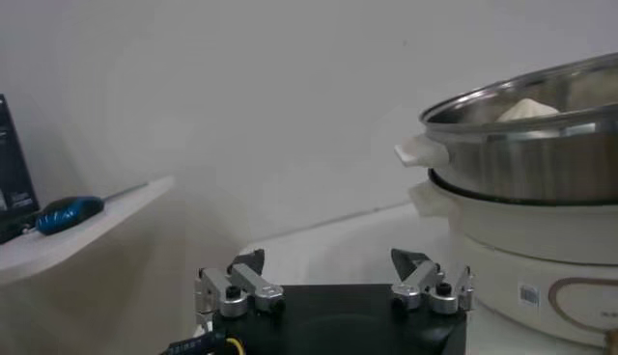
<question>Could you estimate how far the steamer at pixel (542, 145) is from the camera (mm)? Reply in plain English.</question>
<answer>The depth of the steamer at pixel (542, 145) is 244mm.</answer>
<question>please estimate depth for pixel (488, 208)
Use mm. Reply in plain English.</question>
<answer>Measured from the camera, pixel (488, 208) is 296mm away.</answer>
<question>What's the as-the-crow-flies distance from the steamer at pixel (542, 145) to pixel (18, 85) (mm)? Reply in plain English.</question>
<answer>A straight line from the steamer at pixel (542, 145) to pixel (18, 85) would be 954mm long.</answer>
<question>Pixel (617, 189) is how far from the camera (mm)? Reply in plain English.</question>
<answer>In camera coordinates, pixel (617, 189) has a depth of 228mm.</answer>
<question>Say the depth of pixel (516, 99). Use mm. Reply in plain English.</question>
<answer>Relative to the camera, pixel (516, 99) sits at a depth of 448mm.</answer>
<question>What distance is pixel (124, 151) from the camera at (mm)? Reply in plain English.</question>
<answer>The z-distance from the camera to pixel (124, 151) is 722mm.</answer>
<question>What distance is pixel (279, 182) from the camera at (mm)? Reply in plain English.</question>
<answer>The depth of pixel (279, 182) is 718mm.</answer>
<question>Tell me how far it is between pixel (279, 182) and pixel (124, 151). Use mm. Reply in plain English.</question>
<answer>distance from pixel (279, 182) to pixel (124, 151) is roughly 363mm</answer>
